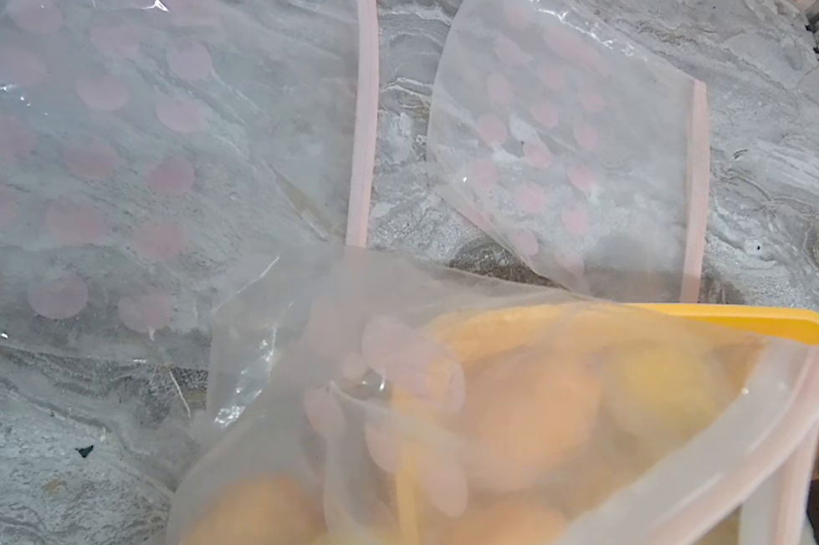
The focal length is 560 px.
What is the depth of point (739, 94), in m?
0.538
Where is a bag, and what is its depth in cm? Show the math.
Location: (565, 121)
Opposite edges: (440, 62), (705, 232)
Apparent size = sqrt((705 - 440)**2 + (232 - 62)**2) = 315 px
True size ~ 24.5 cm
Depth = focal length * true size / apparent size = 560 * 24.5 / 315 = 43.6 cm
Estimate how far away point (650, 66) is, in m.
0.494
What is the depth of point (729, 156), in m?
0.506
